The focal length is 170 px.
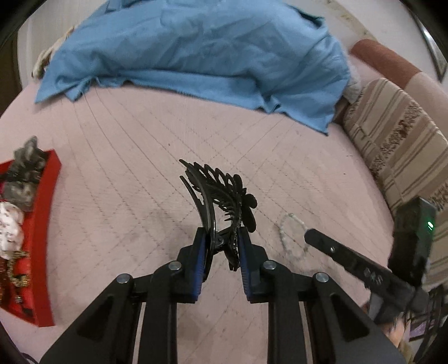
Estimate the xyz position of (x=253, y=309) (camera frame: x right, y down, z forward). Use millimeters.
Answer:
(35, 139, 159)

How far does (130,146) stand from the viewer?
238 mm

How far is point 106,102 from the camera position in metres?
0.285

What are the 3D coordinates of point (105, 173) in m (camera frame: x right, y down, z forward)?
(-0.164, -0.019, 0.200)

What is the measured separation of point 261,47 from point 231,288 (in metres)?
0.505

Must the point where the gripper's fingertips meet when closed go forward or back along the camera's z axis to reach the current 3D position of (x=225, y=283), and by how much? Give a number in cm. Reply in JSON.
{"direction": "forward", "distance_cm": 4.1}

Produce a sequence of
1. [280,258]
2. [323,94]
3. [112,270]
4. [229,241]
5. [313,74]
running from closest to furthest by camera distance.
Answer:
[229,241]
[112,270]
[280,258]
[313,74]
[323,94]

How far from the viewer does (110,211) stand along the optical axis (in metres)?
0.177

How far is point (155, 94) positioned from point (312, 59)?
45.0cm

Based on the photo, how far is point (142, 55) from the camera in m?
0.296

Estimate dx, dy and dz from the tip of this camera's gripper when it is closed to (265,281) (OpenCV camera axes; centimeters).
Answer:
(2.0, 0.8, -6.1)

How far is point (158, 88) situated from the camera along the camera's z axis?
35.5cm

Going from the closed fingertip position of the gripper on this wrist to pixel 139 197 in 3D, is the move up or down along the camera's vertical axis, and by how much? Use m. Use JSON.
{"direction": "up", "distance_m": 0.022}

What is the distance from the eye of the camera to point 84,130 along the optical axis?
22.6cm

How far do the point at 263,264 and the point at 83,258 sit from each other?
7.50 inches

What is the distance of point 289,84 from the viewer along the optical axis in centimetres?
42.4

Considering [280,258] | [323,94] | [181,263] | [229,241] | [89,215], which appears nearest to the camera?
[181,263]

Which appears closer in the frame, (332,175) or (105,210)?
(105,210)

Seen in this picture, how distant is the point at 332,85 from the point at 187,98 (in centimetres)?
47.8

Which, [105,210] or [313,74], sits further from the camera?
[313,74]

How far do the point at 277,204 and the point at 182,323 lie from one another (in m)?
0.210

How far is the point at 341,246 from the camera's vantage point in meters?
0.132

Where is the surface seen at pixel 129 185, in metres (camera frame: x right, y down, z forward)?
(-0.122, -0.003, 0.203)

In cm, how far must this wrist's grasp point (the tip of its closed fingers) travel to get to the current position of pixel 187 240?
7.6

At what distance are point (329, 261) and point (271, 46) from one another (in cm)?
49.7

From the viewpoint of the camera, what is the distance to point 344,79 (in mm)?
391

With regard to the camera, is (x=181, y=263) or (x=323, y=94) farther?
(x=323, y=94)
